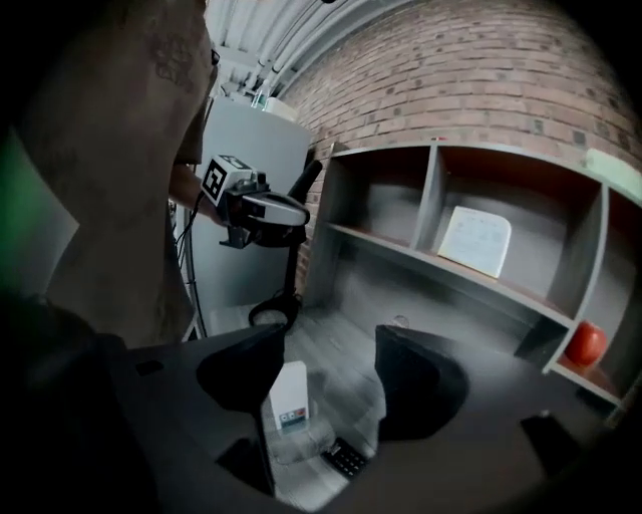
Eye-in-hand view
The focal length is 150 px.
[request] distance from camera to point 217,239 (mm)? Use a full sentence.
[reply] The distance from the camera to point 217,239 is 617 millimetres.
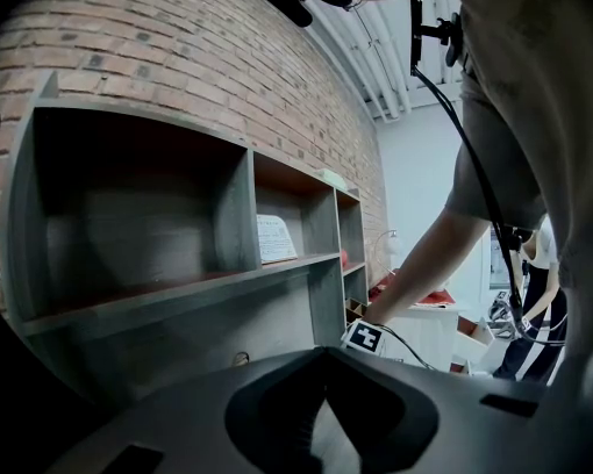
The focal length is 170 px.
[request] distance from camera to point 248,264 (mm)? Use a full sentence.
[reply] The distance from the camera to point 248,264 is 291 millimetres.
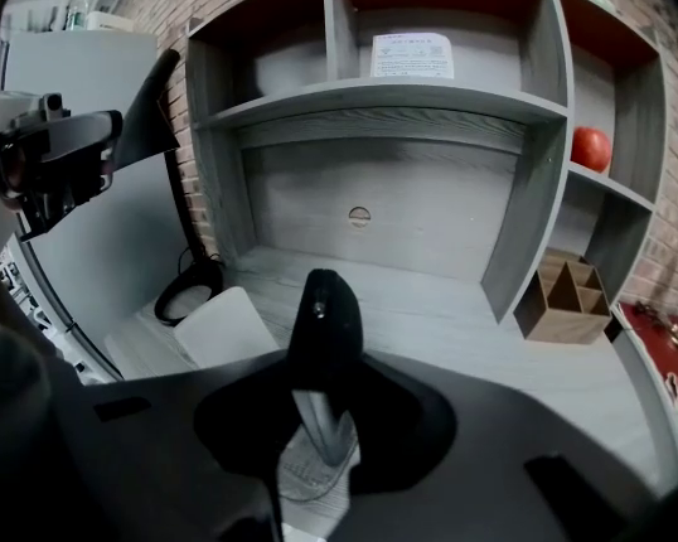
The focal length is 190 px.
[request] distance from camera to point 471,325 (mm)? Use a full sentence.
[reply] The distance from the camera to point 471,325 is 297 millimetres.
